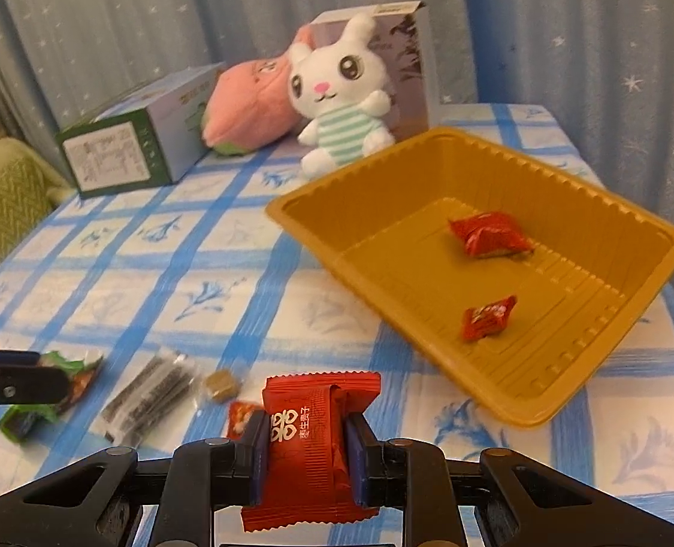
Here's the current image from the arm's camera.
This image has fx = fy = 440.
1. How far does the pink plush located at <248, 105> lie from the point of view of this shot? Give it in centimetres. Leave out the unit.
58.9
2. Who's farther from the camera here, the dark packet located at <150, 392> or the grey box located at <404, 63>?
grey box
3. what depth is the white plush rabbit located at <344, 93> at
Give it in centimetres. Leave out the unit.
47.7
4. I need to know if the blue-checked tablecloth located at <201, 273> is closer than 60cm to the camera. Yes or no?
Yes.
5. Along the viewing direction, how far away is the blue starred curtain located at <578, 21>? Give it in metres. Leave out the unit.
0.544
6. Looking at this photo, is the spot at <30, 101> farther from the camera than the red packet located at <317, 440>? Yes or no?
Yes.
